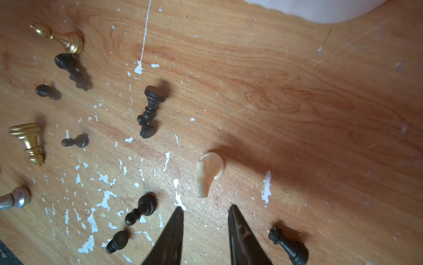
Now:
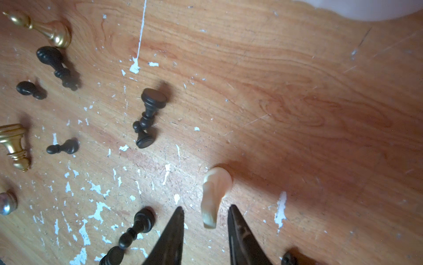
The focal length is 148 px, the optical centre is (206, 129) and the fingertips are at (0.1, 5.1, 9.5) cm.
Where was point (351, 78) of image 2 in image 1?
[319, 70]
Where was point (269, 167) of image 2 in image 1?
[255, 150]
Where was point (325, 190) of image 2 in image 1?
[303, 167]
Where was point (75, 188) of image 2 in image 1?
[84, 179]
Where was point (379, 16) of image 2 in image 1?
[335, 19]
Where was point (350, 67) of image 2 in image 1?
[317, 61]
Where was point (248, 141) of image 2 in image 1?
[237, 128]
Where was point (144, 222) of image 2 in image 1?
[147, 205]
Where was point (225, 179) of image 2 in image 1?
[217, 162]
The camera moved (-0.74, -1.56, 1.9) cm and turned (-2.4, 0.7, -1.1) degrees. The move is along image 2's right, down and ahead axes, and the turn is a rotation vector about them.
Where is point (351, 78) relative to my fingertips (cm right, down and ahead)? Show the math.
Same point in image 1: (319, 70)
Lens distortion: small
Corrected for the turn = (319, 70) rotated by (2.4, -0.7, 1.1) degrees = (319, 65)
Parallax in x = 319 - 351 = -32 px
Pixels from centre = 319 - 206 = 113 px
Depth = (focal length * move right - pixels from centre * move ahead) / parallax = (148 * (-0.74) - 113 * 1.9) / (-32) = (-109.52 - 214.7) / (-32) = -324.22 / (-32) = 10.1 cm
Right of the camera: about 9.9 cm
Down from the camera: about -3.2 cm
Offset = (right, down, depth) - fingertips = (9.9, -3.2, 10.1) - (0.1, 5.1, 9.5) = (9.8, -8.3, 0.6) cm
Between the fingers? no
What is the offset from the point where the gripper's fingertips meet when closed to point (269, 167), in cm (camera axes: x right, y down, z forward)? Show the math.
Same point in image 1: (255, 150)
Lens distortion: small
Corrected for the turn = (255, 150) rotated by (2.4, -0.7, 1.1) degrees = (252, 145)
Parallax in y = 145 - 167 = -22 px
Pixels from centre = 145 - 129 = 16 px
Depth = (focal length * move down - pixels from centre * move ahead) / parallax = (148 * (-1.56) - 16 * 1.9) / (-22) = (-230.88 - 30.4) / (-22) = -261.28 / (-22) = 11.9 cm
Right of the camera: about 5.1 cm
Down from the camera: about 2.9 cm
Offset = (right, down, depth) - fingertips = (5.1, 2.9, 11.9) - (0.1, 5.1, 9.5) = (5.0, -2.2, 2.4) cm
Between the fingers? no
